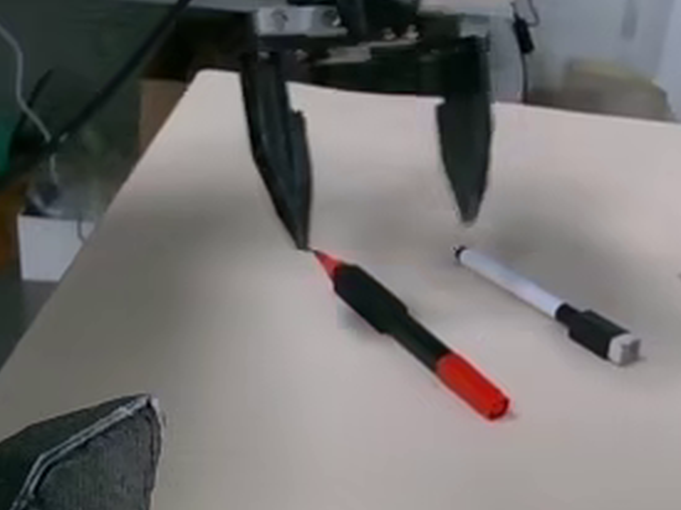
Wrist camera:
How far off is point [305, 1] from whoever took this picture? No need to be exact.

I'd estimate 382 mm.

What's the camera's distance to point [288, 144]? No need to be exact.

381 mm or so.

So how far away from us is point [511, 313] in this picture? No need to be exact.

I'd estimate 417 mm.

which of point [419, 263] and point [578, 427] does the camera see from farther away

Point [419, 263] is the more distant one.

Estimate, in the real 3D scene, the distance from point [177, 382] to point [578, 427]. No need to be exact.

About 142 mm apart.

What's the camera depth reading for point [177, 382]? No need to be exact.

345 mm.

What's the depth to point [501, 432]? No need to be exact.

331 mm or so.

